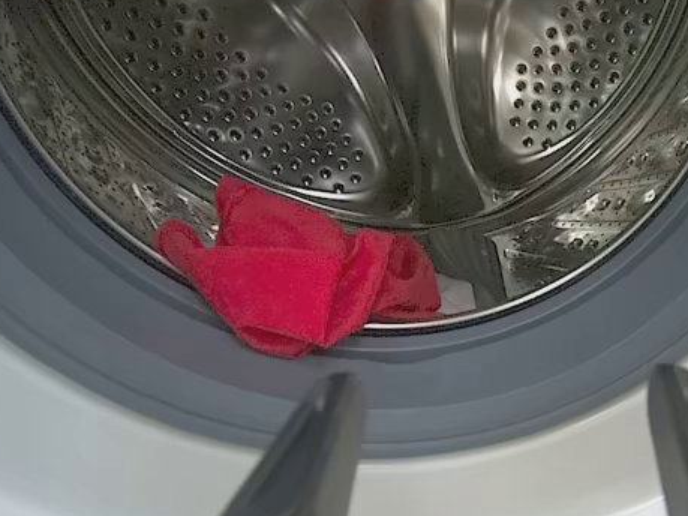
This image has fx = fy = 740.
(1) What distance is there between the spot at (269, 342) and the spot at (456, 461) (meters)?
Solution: approx. 0.099 meters
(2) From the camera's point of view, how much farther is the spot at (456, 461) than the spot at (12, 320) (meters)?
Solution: approx. 0.053 meters
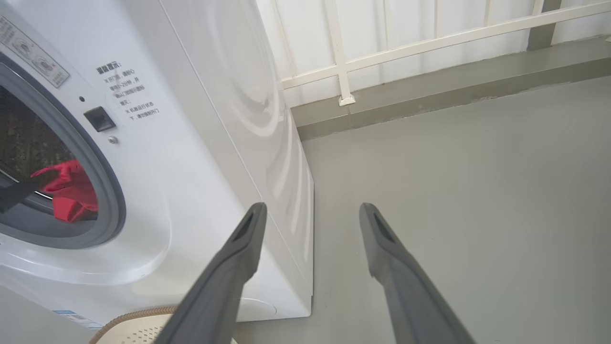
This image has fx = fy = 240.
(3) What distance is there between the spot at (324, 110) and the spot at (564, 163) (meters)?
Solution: approx. 0.868 meters
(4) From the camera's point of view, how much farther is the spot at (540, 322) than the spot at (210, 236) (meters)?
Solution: approx. 0.066 meters
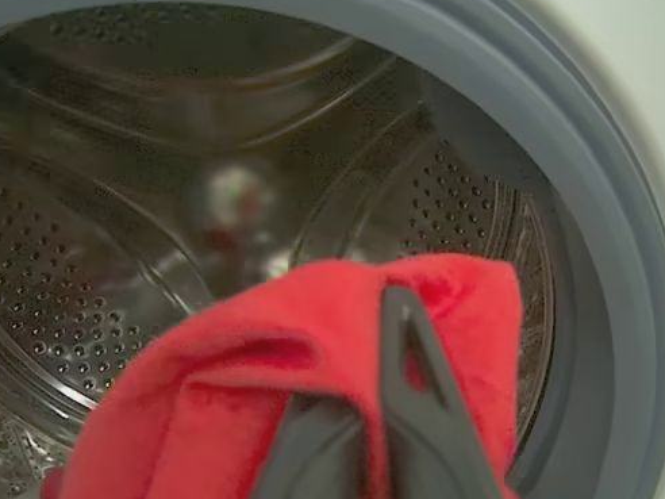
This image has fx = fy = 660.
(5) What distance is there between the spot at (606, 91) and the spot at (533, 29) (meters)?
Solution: approx. 0.028 meters
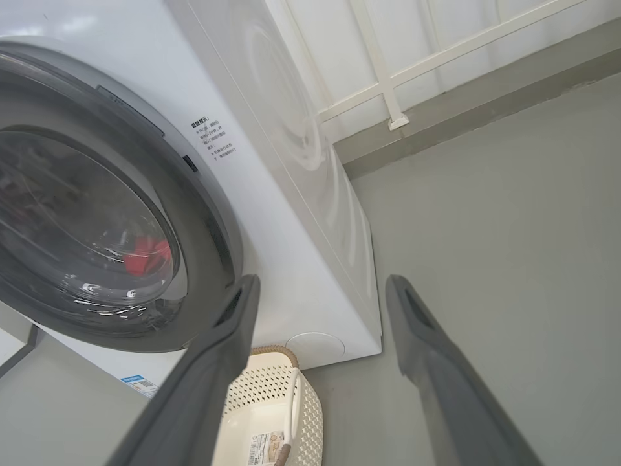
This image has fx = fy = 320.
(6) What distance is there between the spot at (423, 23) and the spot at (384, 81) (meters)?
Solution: approx. 0.213 meters
